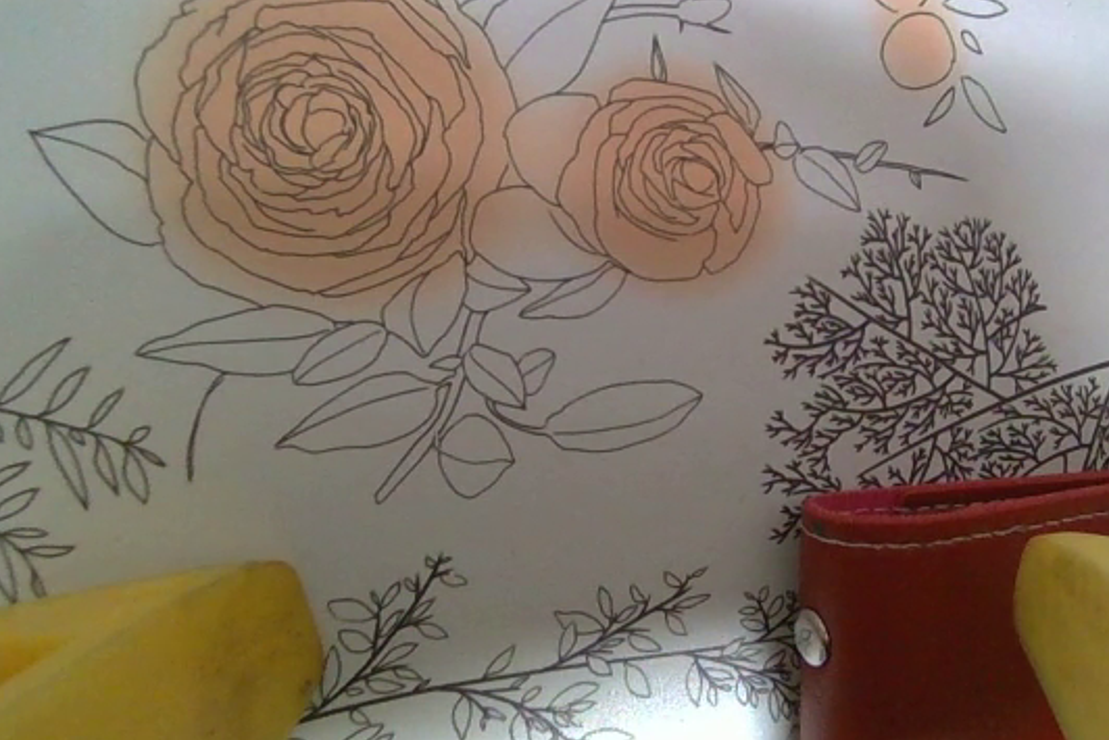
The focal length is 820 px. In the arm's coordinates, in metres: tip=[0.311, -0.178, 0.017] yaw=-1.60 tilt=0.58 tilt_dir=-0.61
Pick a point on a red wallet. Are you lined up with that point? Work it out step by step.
Red wallet: pixel (916, 666)
Spot straight below the gripper: (648, 540)
Error right in the picture ≈ 0.029 m
Error up in the picture ≈ -0.014 m
Picture right, in the arm's axes = (cos(yaw), sin(yaw)) = (cos(-1.60), sin(-1.60)) = (-0.029, -1.000)
Picture up, in the arm's axes = (-sin(yaw), cos(yaw)) = (1.000, -0.029)
Move = error right × picture right + error up × picture up = 0.029 × (-0.029, -1.000) + (-0.014) × (1.000, -0.029) = (-0.015, -0.029) m
Goal = tip + move = (0.311, -0.178) + (-0.015, -0.029) = (0.296, -0.207) m
Length of the move = √((-0.015)² + (-0.029)²) = 0.033 m
Lined up (within 0.02 m)? 0.033 ≥ 0.02, so no
